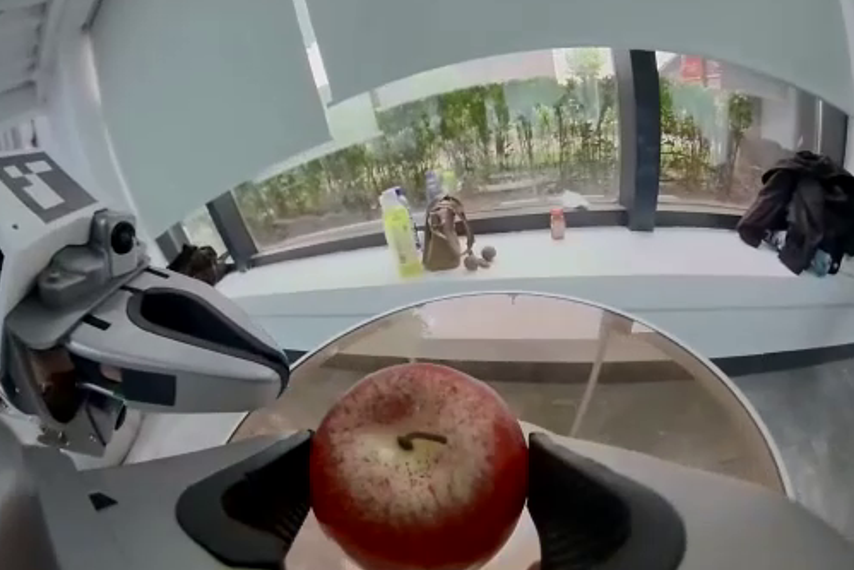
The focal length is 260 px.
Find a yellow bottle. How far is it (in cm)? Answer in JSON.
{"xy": [397, 230], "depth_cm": 65.1}
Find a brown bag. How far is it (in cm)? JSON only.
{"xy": [447, 233], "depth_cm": 63.5}
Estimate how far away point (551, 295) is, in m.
0.39
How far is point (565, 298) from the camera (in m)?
0.38
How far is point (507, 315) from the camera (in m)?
0.41
